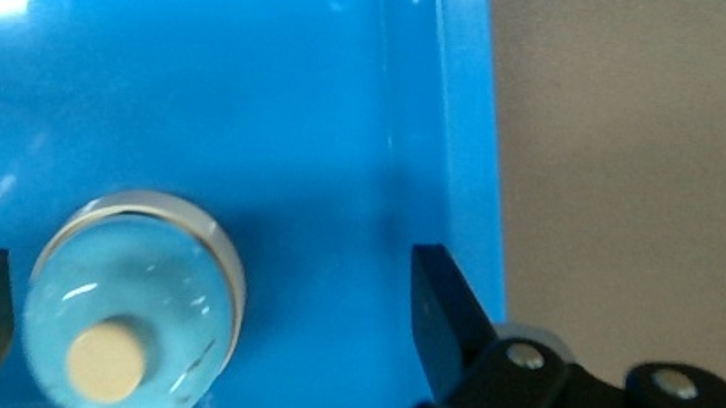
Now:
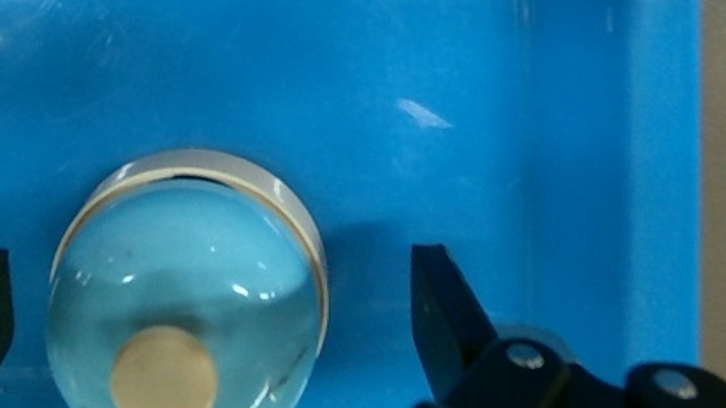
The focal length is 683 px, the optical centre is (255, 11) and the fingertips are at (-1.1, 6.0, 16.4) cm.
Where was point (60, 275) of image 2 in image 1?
[35, 285]
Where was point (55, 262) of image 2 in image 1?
[32, 276]
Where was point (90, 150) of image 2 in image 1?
[63, 190]
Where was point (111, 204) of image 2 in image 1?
[75, 233]
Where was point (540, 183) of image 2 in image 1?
[401, 206]
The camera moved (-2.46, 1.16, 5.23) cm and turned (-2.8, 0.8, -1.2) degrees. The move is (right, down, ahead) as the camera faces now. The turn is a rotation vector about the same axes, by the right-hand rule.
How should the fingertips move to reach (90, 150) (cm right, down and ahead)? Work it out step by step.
Match in image 1: (63, 190)
Lens distortion: small
With the camera's turn undone = (63, 190) rotated by (2.8, -0.8, 1.2) degrees = (52, 151)
Disparity in x = 52 - 90 = -38 px
Pixels from centre = 52 - 255 = -203 px
Depth = (focal length * move right - pixels from centre * move ahead) / disparity = (683 * (-2.46) - (-203) * 5.23) / (-38) = (-1680.18 - (-1061.69)) / (-38) = -618.49 / (-38) = 16.3 cm
Right of the camera = (x - centre x) * depth / focal length = (90 - 255) * 16.3 / 683 = -3.9 cm
Down from the camera = (y - centre y) * depth / focal length = (150 - 11) * 16.3 / 683 = 3.3 cm
From the fingertips = (right, down, depth) - fingertips = (-3.9, 3.3, 16.3) - (-1.1, 6.0, 16.4) = (-2.8, -2.7, -0.1) cm
Would closing now pinch that exact spot? no
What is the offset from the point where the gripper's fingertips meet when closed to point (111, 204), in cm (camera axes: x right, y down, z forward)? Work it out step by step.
Match in image 1: (75, 233)
Lens distortion: small
With the camera's turn undone = (75, 233) rotated by (2.8, -0.8, 1.2) degrees = (63, 194)
Disparity in x = 63 - 111 = -48 px
Pixels from centre = 63 - 255 = -192 px
Depth = (focal length * move right - pixels from centre * move ahead) / disparity = (683 * (-2.46) - (-192) * 5.23) / (-48) = (-1680.18 - (-1004.16)) / (-48) = -676.02 / (-48) = 14.1 cm
Right of the camera = (x - centre x) * depth / focal length = (111 - 255) * 14.1 / 683 = -3.0 cm
Down from the camera = (y - centre y) * depth / focal length = (204 - 11) * 14.1 / 683 = 4.0 cm
From the fingertips = (right, down, depth) - fingertips = (-3.0, 4.0, 14.1) - (-1.1, 6.0, 16.4) = (-1.9, -2.0, -2.3) cm
Would closing now pinch that exact spot? no
